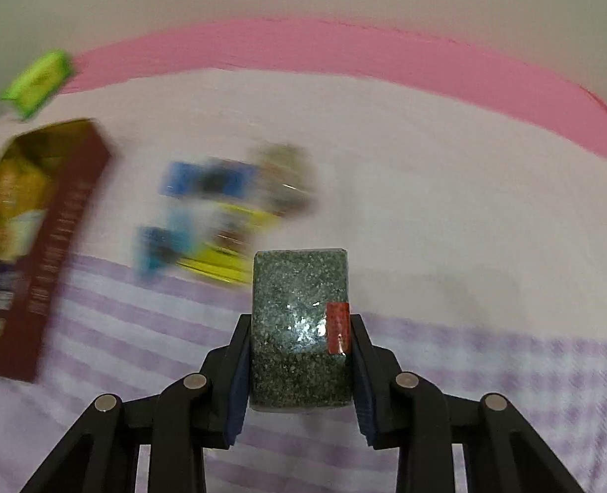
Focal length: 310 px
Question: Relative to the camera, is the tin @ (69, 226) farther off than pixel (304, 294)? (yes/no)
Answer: yes

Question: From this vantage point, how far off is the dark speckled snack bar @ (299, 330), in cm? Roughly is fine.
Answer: It's about 11 cm away.

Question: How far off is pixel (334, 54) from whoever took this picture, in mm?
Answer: The depth is 296 mm.

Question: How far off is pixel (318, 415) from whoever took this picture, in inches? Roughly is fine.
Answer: Around 6 in.

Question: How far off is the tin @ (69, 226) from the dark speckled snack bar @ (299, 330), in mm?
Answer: Best guess: 192 mm.

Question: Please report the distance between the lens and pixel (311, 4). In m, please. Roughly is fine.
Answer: It's about 0.34 m away.

